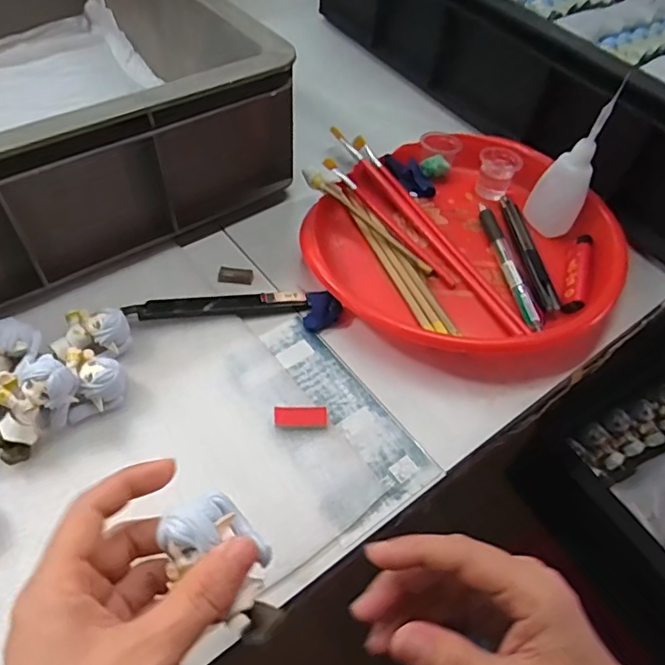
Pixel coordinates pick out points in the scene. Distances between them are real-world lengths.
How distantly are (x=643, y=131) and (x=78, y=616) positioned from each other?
0.484 meters

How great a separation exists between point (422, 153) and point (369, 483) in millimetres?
314

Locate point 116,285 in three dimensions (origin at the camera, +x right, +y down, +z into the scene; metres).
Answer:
(-0.169, -0.037, 0.431)

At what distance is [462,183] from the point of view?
51.0cm

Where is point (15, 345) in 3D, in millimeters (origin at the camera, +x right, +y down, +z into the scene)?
(-197, 8, 343)

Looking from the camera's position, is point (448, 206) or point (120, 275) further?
point (448, 206)

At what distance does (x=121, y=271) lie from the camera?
1.448 ft

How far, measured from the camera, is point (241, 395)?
14.56 inches

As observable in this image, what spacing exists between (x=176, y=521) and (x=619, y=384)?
52.5 centimetres

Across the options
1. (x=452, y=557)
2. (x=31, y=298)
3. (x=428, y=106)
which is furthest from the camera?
(x=428, y=106)

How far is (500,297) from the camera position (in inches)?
16.83

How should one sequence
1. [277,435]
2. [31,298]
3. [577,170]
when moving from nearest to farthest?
[277,435], [31,298], [577,170]

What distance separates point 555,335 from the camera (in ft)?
1.333

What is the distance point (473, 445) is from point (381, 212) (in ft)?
0.704

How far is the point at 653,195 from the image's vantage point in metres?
0.454

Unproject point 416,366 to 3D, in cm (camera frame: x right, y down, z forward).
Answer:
(6.0, 2.4, 39.2)

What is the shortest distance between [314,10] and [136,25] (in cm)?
24.3

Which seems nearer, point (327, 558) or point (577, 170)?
point (327, 558)

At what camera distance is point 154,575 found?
245 millimetres

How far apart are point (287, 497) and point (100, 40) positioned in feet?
1.927

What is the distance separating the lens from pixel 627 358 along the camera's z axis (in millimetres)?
606

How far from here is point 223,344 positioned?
0.393 m

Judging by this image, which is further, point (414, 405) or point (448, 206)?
point (448, 206)
